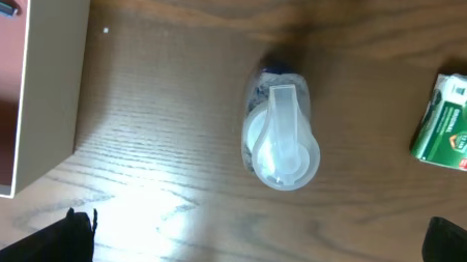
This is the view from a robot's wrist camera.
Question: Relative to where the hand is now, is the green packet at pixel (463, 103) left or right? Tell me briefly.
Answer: Relative to my fingers, the green packet at pixel (463, 103) is on my right.

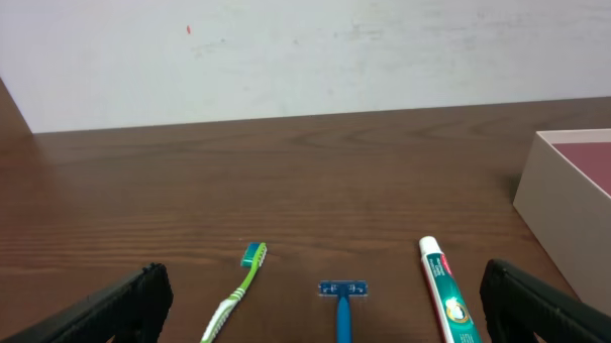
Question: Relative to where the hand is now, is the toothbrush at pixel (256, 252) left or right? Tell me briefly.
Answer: Relative to my fingers, the toothbrush at pixel (256, 252) is on my left.

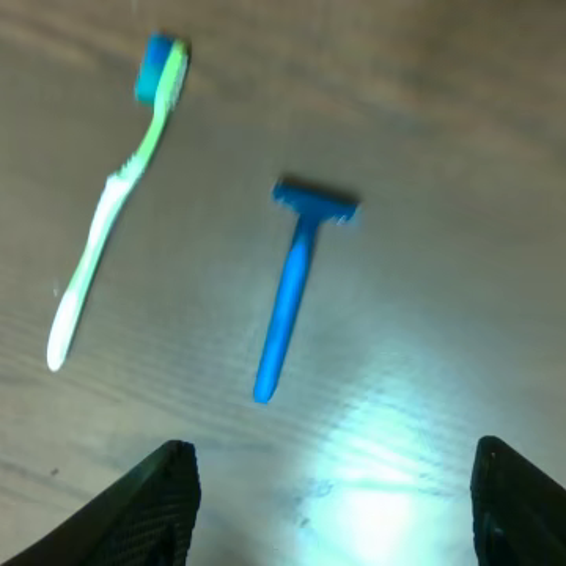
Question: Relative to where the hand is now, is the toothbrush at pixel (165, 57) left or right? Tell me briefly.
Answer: Relative to my fingers, the toothbrush at pixel (165, 57) is on my left.

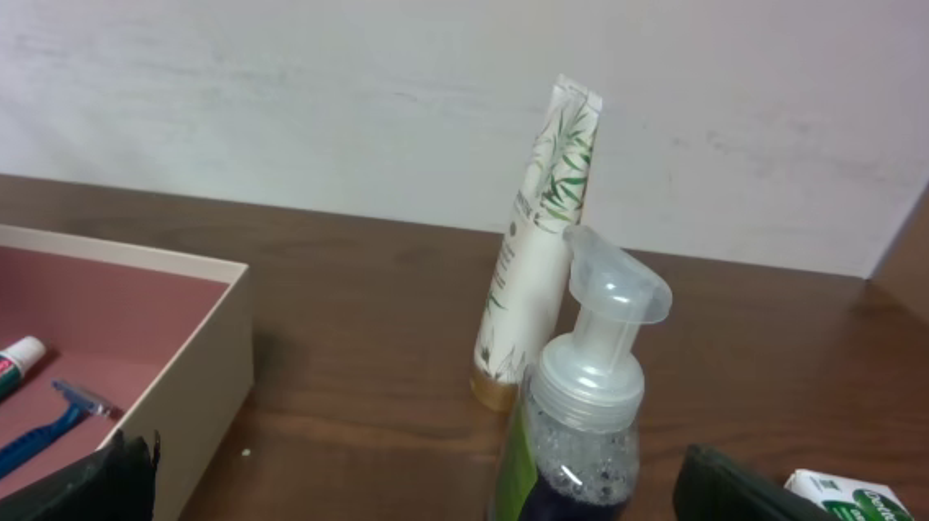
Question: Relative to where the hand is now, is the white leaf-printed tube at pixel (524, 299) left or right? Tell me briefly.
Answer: Relative to my fingers, the white leaf-printed tube at pixel (524, 299) is on my right.

